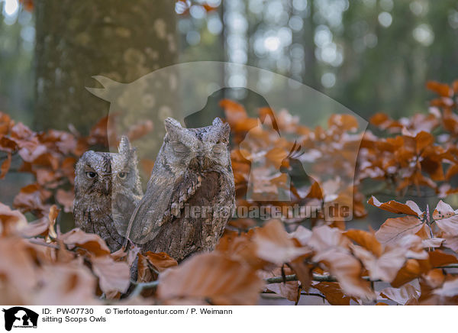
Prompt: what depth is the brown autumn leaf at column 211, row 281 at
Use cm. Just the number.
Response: 37.4

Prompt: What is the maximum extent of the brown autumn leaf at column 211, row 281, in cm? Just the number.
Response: 8.5

